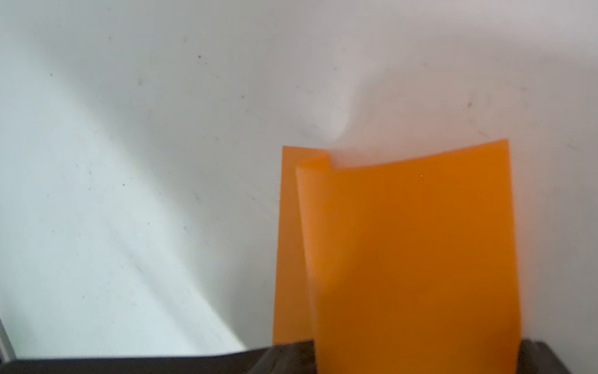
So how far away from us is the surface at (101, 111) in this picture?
24.9 cm
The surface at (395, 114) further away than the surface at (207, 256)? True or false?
False
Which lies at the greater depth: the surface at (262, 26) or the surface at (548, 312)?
The surface at (262, 26)
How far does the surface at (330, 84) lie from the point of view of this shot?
12.2 cm
